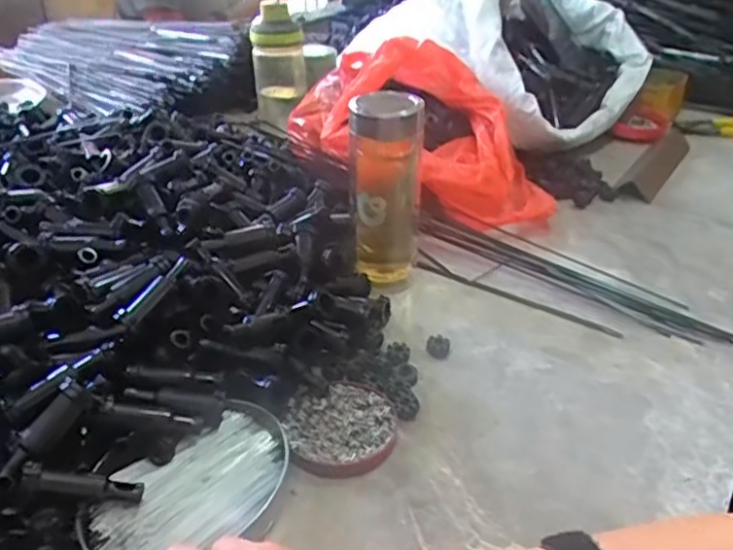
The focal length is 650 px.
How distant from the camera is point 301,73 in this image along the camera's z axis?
90.8 cm

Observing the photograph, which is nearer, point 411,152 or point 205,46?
point 411,152

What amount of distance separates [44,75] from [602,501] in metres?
1.081

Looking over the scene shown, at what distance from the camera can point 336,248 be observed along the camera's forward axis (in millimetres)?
634

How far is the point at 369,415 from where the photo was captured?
472 millimetres

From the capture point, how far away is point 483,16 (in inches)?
33.63

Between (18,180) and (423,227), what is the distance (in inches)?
14.87

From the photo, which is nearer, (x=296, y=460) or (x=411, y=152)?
(x=296, y=460)

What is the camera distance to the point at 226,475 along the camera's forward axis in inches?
16.21

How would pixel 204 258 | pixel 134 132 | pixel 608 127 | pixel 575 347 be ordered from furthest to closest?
pixel 608 127, pixel 134 132, pixel 575 347, pixel 204 258

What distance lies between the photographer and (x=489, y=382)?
518mm

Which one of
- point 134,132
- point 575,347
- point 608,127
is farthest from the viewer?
point 608,127

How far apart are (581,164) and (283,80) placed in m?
0.425

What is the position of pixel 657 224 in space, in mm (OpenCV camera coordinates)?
(330, -57, 740)

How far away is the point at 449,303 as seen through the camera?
1.983ft

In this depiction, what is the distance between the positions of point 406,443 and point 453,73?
0.558m

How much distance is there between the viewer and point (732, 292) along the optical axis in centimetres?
62.2

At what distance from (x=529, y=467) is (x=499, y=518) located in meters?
0.050

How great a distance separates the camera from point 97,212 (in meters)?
0.525

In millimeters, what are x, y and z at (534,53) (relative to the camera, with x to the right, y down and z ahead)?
(237, -312, 922)

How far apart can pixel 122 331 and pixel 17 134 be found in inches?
17.43

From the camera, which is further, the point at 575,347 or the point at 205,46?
the point at 205,46

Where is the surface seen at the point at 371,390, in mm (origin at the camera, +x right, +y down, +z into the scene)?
(4, 87, 491)
